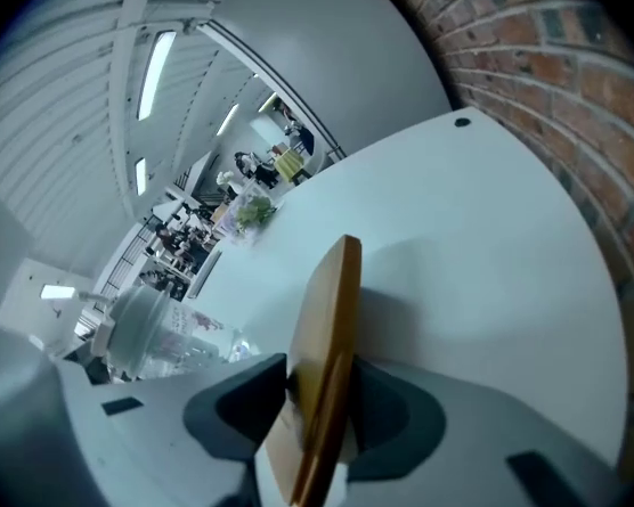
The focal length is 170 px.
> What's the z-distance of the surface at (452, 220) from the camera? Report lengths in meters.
0.122 m
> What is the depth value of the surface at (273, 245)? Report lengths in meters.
0.332 m
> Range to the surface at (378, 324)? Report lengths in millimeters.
116 mm
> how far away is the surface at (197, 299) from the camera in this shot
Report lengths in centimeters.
53.4 cm
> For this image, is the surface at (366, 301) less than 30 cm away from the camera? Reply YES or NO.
YES
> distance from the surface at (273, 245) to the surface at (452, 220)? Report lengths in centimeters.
28.9 cm
